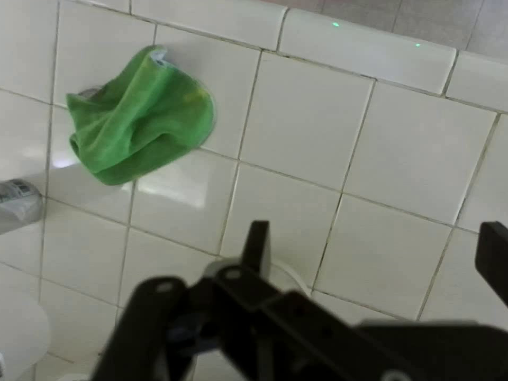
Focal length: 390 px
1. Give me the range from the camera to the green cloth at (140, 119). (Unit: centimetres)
Estimated at 40.0 cm.
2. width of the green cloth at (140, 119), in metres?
About 0.101 m across.
